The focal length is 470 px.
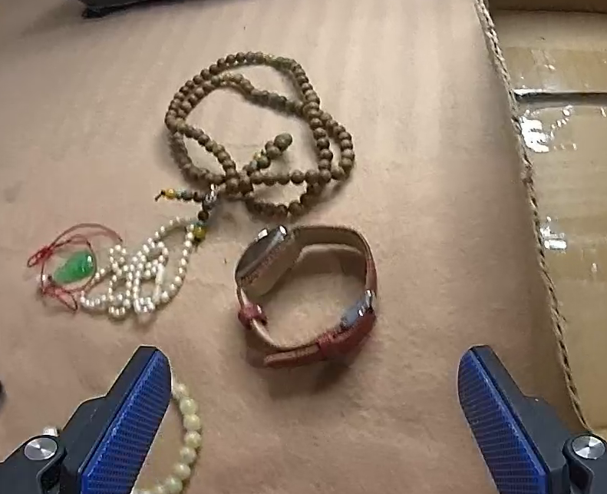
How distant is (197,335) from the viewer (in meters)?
0.207

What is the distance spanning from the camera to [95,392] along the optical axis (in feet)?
0.682

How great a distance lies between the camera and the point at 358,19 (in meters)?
0.284

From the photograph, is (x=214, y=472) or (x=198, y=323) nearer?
(x=214, y=472)

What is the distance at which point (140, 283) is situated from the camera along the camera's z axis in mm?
230

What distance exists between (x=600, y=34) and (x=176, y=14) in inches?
12.55

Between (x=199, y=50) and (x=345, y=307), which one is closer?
(x=345, y=307)

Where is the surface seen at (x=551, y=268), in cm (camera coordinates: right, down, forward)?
(10.0, 0.9, 17.3)

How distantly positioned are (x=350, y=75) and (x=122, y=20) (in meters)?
0.247

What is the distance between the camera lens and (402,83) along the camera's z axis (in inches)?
9.69

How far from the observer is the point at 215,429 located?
18.5 cm

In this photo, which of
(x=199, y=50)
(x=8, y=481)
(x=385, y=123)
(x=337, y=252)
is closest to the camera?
(x=8, y=481)

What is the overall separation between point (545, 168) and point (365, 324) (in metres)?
0.108

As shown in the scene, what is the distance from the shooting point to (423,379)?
6.83 inches

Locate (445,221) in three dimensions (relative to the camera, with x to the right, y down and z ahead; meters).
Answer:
(0.062, -0.011, 0.201)

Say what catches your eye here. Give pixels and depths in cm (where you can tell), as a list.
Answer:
- watch [316,302]: 20.0 cm
- cardboard box [554,302]

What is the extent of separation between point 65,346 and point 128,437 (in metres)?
0.167

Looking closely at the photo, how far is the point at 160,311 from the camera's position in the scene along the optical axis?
0.219m
